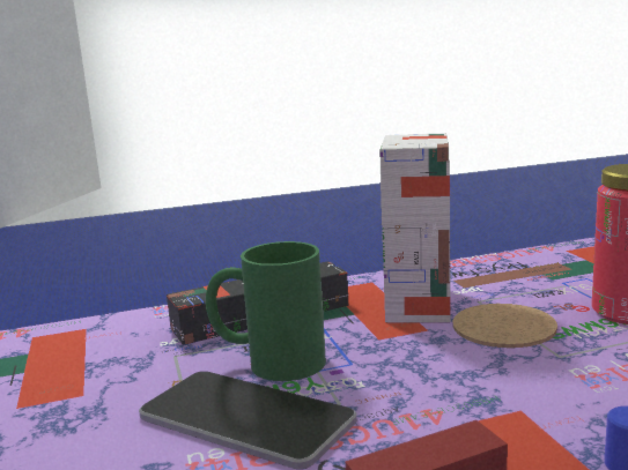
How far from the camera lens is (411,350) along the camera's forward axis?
64.1 cm

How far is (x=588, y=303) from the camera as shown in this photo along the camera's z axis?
2.365ft

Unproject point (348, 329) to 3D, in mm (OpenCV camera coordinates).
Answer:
(34, 94, 696)

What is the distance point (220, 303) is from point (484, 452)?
33.2 centimetres

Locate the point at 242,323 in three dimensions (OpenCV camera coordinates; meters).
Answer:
(-0.071, 0.089, 0.707)

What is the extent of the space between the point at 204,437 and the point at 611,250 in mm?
407

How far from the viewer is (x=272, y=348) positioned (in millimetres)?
593

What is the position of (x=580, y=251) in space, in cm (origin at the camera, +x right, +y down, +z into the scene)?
(34.1, 2.1, 88.6)

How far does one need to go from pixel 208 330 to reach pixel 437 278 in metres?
0.230

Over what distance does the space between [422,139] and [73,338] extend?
0.404m

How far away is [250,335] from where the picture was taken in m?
0.608

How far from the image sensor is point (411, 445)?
0.448m

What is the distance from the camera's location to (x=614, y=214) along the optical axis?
2.101ft

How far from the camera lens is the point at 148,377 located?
24.63 inches

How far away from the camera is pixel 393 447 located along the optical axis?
447mm

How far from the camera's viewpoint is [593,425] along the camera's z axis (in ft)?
1.645
